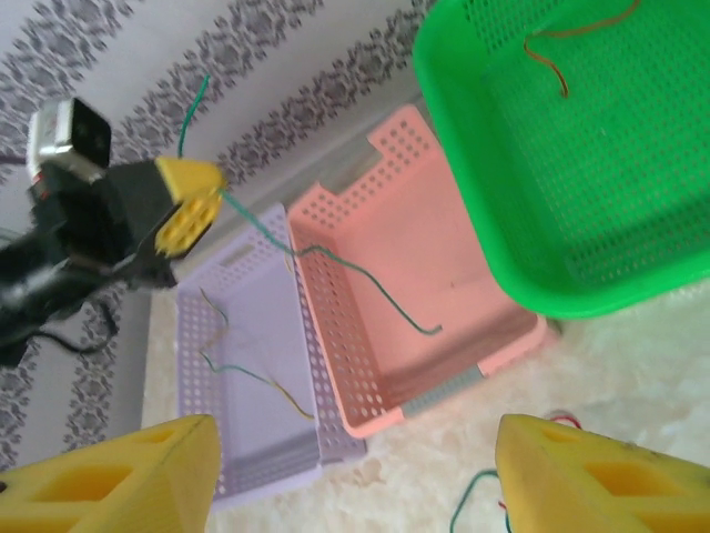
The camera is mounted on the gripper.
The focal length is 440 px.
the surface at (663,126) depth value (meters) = 0.38
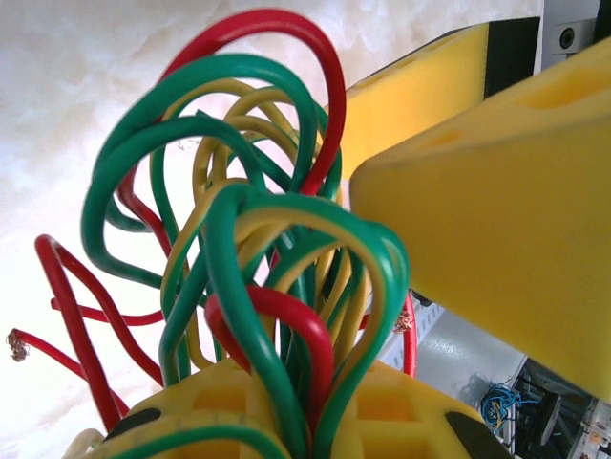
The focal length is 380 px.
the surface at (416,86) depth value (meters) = 0.11
